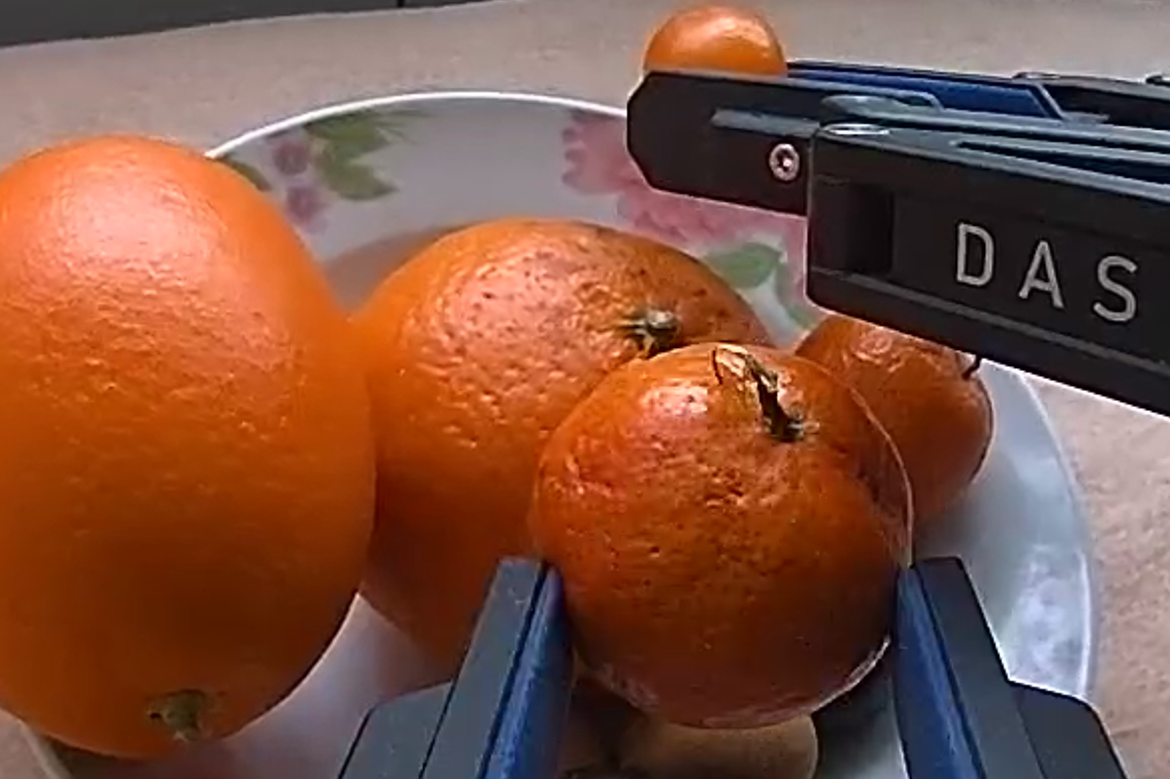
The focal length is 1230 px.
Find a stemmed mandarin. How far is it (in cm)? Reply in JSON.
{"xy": [722, 539], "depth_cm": 11.1}
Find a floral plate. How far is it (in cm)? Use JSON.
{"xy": [1038, 549], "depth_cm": 20.4}
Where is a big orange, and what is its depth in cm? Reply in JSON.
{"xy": [117, 439], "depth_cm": 11.1}
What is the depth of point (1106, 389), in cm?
10.6
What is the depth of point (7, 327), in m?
0.112
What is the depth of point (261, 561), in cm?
11.9
